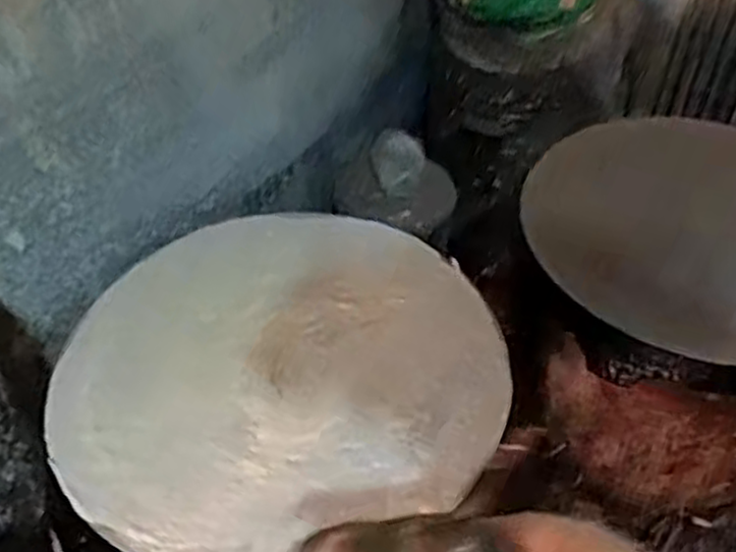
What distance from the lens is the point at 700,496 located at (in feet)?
2.792

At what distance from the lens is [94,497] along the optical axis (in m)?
0.597

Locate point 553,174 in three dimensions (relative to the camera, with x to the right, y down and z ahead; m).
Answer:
(0.232, -0.127, 0.965)

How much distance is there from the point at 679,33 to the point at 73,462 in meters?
2.333

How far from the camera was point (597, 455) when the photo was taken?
33.66 inches

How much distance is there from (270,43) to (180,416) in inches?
45.81

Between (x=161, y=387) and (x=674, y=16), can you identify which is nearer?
(x=161, y=387)

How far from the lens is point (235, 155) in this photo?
5.376ft

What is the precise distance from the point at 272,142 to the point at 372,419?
115.6cm

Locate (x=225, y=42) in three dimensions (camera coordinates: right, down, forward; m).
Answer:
(-0.278, -0.457, 1.536)

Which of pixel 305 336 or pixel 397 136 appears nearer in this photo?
pixel 305 336

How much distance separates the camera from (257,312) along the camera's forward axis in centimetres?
71.2

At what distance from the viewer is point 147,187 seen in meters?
1.413

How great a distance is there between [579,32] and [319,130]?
80.3cm

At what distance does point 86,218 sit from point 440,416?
34.50 inches

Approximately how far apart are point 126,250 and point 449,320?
0.863 m

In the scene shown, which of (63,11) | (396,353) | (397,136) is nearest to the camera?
(396,353)

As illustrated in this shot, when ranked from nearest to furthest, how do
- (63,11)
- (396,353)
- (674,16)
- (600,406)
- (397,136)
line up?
(396,353) → (600,406) → (63,11) → (397,136) → (674,16)

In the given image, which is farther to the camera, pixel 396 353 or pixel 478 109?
pixel 478 109

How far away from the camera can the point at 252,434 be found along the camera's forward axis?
0.621m

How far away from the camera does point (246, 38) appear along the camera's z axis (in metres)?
1.578

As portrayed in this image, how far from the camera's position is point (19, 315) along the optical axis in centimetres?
126.3

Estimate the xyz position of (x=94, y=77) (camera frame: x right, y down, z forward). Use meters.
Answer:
(-0.432, -0.312, 1.247)
